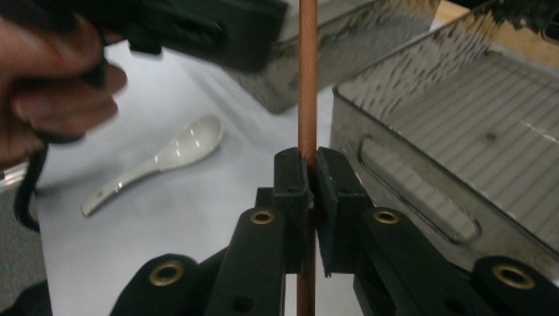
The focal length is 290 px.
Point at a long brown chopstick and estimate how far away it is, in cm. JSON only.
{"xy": [306, 79], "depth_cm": 9.8}
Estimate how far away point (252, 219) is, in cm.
7.0
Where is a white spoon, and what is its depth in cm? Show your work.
Position in the image: (165, 161)
Endpoints: (83, 215), (220, 124)
Apparent span = √((220 - 83)² + (215 - 124)²) = 164 px
Actual span ≈ 13.3 cm
Distance from the camera = focal length · actual span / apparent span = 290 · 13.3 / 164 = 23.5 cm
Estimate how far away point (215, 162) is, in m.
0.257
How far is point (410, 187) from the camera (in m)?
0.205
